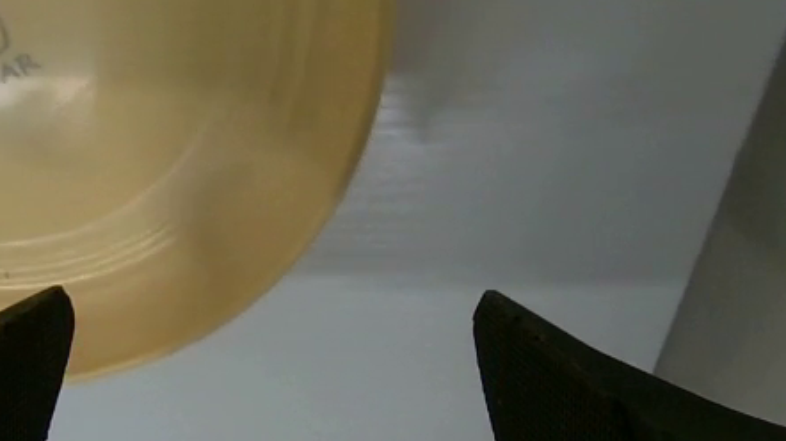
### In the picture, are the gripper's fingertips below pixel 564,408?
No.

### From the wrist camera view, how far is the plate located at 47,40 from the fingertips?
It's 8 cm.

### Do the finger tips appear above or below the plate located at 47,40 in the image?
The finger tips appear below the plate located at 47,40 in the image.

